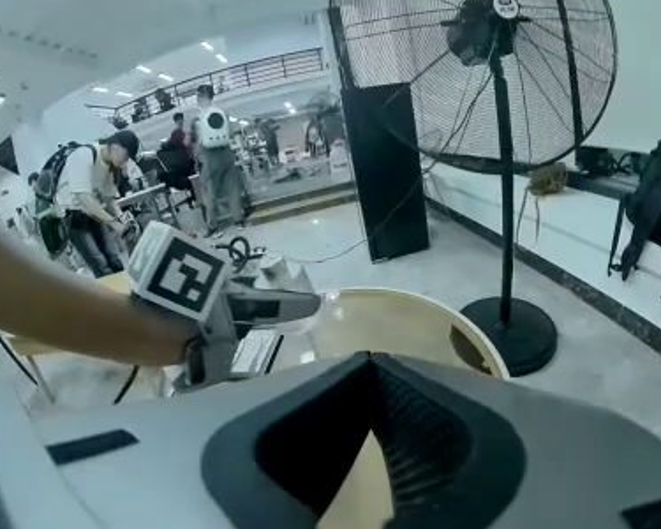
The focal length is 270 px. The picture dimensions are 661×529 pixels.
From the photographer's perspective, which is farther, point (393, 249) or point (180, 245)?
point (393, 249)

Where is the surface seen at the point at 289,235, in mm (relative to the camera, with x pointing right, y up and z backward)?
(-415, 292, -2708)

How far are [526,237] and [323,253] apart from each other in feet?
4.766

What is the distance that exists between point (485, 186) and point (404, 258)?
2.333ft

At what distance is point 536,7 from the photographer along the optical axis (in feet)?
1.118

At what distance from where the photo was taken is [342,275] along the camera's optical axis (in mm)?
1732

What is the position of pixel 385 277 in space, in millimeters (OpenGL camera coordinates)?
(328, -83, -1588)

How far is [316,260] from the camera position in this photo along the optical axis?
2065 millimetres

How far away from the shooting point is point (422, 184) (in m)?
1.515

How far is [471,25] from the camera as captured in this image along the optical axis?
0.443m

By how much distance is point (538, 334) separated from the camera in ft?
2.693

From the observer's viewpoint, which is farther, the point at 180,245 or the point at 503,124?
the point at 503,124

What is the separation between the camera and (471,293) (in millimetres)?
1244

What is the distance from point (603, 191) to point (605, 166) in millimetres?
130

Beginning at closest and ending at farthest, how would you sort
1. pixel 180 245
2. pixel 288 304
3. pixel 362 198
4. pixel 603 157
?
pixel 180 245, pixel 288 304, pixel 603 157, pixel 362 198

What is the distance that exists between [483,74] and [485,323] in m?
0.902

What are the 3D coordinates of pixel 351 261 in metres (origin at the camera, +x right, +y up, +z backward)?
(0.147, 0.017, -1.869)

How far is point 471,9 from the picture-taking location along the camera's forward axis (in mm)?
419

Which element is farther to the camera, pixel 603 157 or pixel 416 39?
pixel 603 157

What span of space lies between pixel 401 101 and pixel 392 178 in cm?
45.9

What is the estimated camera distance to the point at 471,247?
1593 mm

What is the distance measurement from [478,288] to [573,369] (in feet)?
2.050

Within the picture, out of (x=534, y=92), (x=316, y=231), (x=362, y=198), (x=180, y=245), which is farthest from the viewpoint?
(x=316, y=231)
